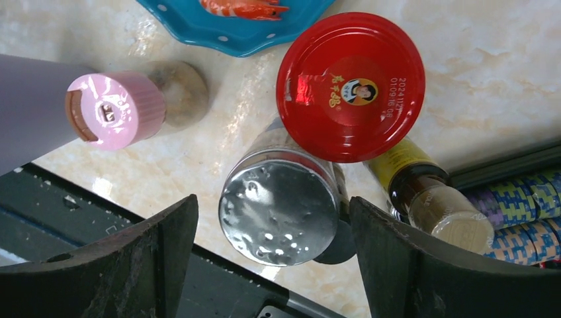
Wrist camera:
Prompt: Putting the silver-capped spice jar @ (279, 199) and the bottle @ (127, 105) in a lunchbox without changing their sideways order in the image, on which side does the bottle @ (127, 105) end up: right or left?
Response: left

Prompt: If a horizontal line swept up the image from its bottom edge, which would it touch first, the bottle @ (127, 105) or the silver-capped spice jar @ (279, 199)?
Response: the silver-capped spice jar

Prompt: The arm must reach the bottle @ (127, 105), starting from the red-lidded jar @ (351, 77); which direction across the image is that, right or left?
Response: left

